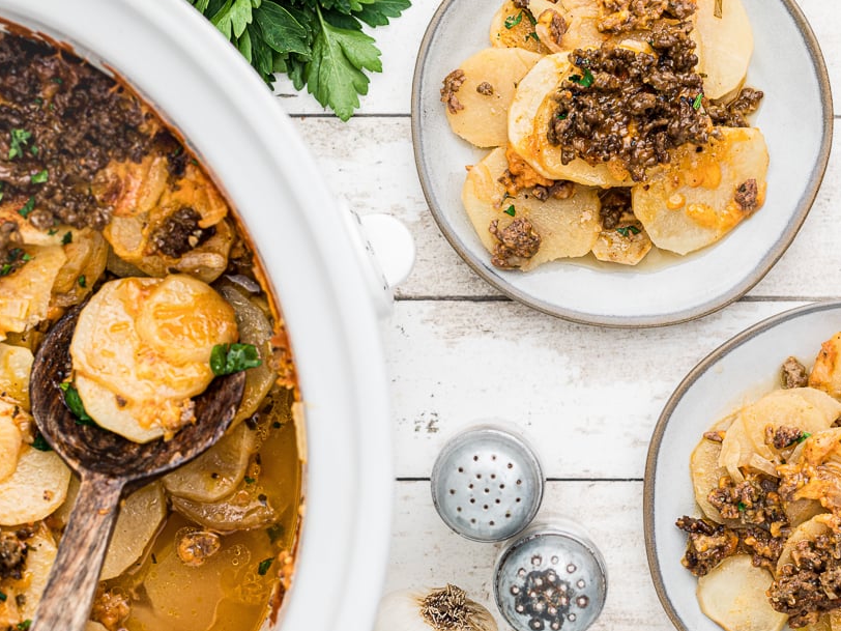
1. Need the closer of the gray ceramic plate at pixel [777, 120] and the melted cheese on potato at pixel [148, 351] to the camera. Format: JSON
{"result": "melted cheese on potato"}
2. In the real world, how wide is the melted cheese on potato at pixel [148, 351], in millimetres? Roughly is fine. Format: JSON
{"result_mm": 70}
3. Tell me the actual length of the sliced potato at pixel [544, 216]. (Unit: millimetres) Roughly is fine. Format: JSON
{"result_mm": 70}
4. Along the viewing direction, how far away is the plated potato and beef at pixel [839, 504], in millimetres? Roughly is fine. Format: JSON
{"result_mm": 619}
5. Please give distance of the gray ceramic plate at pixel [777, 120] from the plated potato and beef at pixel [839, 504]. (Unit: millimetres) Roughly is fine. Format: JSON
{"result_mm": 190}
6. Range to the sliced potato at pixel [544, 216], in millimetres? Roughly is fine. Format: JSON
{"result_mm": 631}
